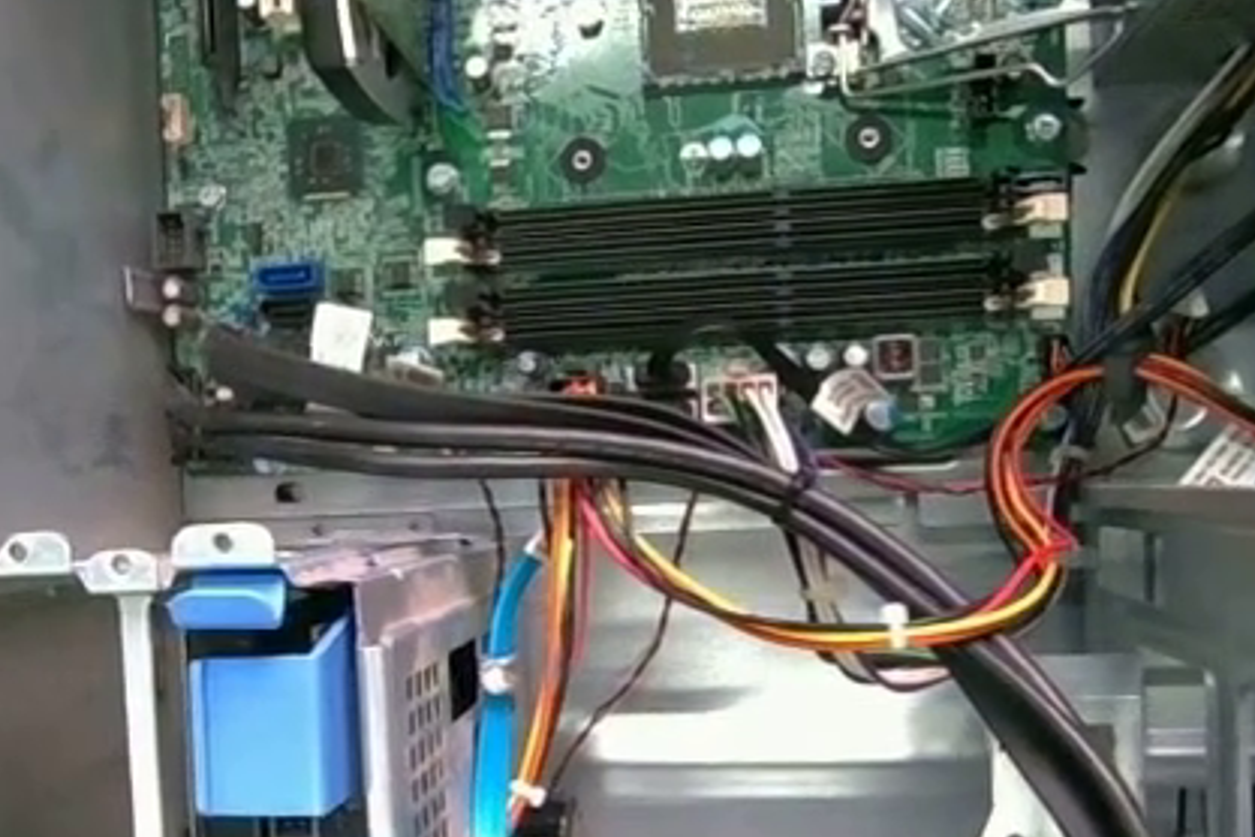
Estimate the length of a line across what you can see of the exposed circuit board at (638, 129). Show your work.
Physical size: about 24.0 cm
Edges: (164, 129), (1063, 129)
Size in pixels = 1063 - 164 = 899 px
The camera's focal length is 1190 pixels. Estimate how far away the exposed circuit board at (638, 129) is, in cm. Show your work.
Distance from the camera = focal length * physical size / size in pixels = 1190 * 24.0 / 899 = 31.8 cm
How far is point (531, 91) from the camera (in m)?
0.32
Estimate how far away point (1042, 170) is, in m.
0.30
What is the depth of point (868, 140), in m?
0.31
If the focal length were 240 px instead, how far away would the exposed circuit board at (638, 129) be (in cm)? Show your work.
Distance from the camera = focal length * physical size / size in pixels = 240 * 24.0 / 899 = 6.4 cm
